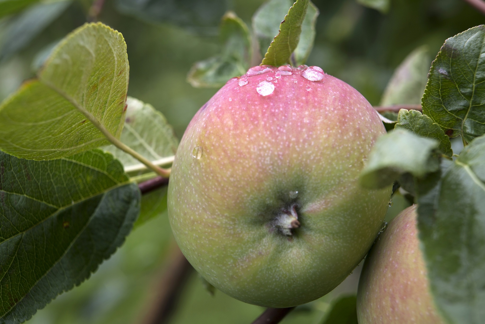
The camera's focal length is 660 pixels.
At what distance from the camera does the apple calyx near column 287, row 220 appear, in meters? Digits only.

0.197

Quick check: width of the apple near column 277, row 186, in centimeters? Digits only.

7.2

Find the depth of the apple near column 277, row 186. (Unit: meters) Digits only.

0.194

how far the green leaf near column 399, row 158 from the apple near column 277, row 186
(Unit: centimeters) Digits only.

4.0

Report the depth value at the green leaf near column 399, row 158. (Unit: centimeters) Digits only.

17.0

